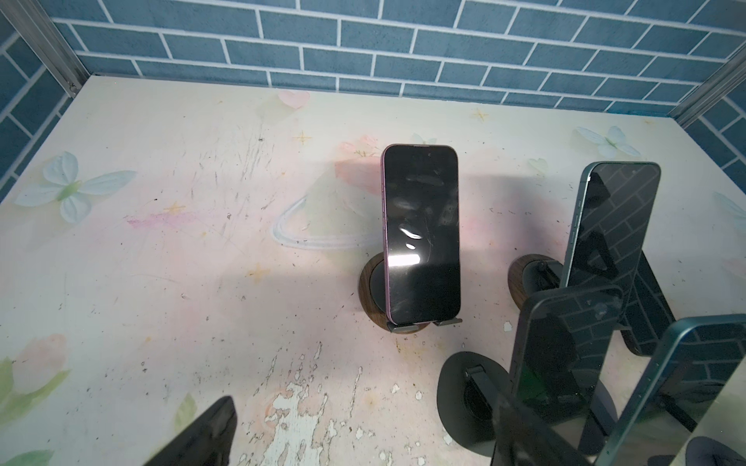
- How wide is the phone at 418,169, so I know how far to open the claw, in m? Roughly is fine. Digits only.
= 0.07
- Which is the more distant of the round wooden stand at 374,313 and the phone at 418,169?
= round wooden stand
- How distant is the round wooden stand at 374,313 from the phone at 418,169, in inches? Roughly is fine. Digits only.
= 6
